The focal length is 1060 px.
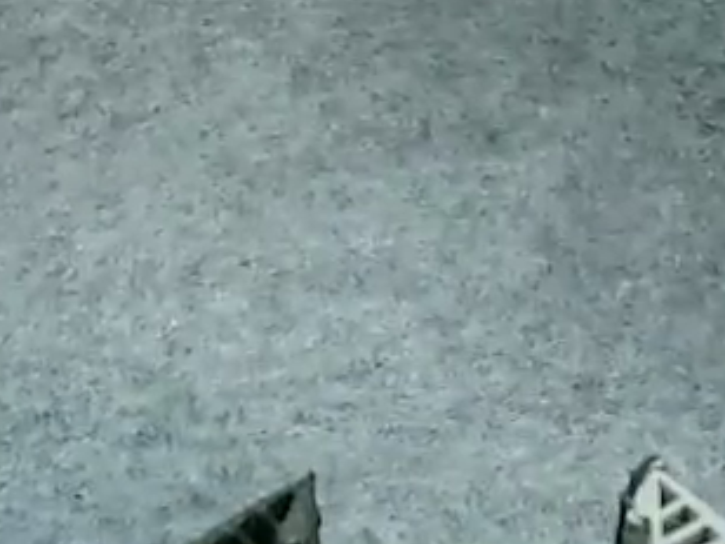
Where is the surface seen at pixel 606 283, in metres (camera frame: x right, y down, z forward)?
(0.054, 0.003, 0.235)

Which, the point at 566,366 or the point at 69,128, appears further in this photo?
the point at 69,128

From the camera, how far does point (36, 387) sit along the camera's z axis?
9.10 inches

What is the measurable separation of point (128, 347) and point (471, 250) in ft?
0.261

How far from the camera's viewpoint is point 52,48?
0.908 ft

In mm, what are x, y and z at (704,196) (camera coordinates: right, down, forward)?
(78, -17, 244)

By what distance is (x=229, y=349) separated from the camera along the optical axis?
233 millimetres

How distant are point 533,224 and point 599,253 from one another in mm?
16

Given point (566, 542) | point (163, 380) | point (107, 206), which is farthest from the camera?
point (107, 206)

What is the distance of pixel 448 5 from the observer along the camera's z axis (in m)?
0.276

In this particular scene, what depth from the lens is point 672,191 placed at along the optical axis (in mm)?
245

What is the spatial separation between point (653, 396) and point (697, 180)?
5.6 centimetres

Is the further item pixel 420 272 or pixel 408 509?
pixel 420 272

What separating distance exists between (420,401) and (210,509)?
0.161 feet

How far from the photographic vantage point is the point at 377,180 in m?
0.252

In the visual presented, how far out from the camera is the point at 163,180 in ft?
0.837

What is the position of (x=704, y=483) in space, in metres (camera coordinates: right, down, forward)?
(0.069, 0.043, 0.212)

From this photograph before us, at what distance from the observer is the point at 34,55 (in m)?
0.276

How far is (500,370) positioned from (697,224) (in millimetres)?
58

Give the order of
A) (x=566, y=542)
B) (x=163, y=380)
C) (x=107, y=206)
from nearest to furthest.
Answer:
1. (x=566, y=542)
2. (x=163, y=380)
3. (x=107, y=206)

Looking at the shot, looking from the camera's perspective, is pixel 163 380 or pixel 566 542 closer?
pixel 566 542

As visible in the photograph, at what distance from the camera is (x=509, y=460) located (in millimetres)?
217
